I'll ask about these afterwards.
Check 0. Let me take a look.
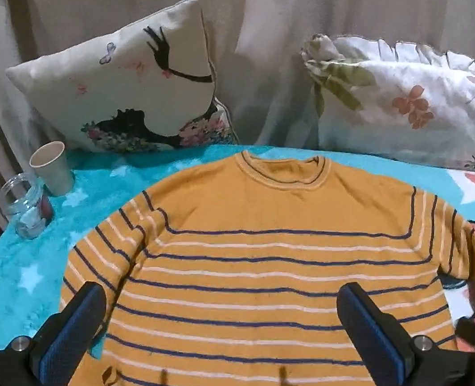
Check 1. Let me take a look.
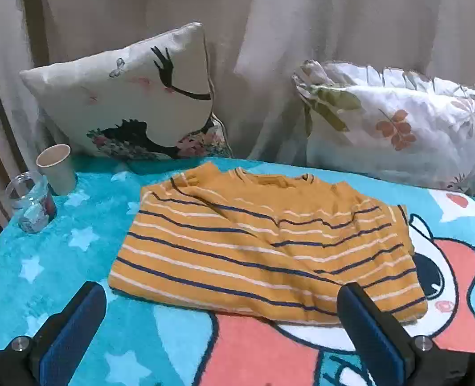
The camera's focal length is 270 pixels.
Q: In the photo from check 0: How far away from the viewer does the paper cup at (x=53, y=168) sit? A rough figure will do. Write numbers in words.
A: forty centimetres
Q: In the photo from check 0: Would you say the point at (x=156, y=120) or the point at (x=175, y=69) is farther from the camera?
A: the point at (x=156, y=120)
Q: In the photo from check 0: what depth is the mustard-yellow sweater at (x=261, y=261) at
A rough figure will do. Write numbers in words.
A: thirty-two centimetres
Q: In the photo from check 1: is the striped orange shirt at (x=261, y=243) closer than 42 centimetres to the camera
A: yes
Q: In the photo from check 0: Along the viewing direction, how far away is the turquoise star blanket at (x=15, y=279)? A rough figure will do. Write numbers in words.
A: thirty-one centimetres
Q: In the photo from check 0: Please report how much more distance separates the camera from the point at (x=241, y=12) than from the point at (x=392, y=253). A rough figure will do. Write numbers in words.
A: five centimetres
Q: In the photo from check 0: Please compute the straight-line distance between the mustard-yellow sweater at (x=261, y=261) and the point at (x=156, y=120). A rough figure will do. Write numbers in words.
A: twenty-seven centimetres
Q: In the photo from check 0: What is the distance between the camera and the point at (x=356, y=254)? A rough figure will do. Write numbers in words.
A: thirty-two centimetres
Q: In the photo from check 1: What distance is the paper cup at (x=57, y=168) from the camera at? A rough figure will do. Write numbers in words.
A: forty-three centimetres
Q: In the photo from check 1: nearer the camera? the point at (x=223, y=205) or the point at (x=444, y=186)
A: the point at (x=223, y=205)
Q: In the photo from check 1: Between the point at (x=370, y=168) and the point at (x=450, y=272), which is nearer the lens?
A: the point at (x=450, y=272)
